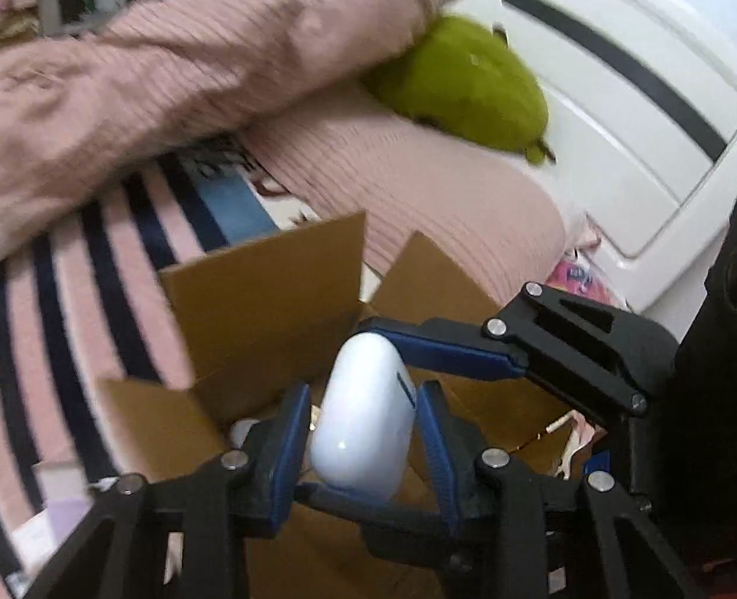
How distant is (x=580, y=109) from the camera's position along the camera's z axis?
51.8 cm

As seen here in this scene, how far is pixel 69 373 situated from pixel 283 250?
239mm

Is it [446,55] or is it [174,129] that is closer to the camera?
[174,129]

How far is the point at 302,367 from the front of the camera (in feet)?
0.897

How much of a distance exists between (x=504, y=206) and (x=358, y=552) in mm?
418

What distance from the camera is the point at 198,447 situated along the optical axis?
0.447ft

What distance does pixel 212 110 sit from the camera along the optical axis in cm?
38.6

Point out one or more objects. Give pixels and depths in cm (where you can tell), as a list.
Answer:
- green plush [469, 81]: 47.5 cm
- white case [362, 417]
- open cardboard box [271, 304]: 20.0 cm

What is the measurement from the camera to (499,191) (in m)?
0.452

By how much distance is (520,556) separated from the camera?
1.93 inches

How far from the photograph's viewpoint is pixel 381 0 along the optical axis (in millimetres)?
366

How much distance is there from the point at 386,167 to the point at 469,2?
523 millimetres

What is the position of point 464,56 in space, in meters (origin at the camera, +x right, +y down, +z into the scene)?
(0.155, -0.386, 0.468)

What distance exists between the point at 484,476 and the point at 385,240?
353 mm

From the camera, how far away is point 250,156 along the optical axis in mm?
488

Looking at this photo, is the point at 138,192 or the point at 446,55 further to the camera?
the point at 446,55

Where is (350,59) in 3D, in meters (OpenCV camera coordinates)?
(-0.024, -0.328, 0.416)
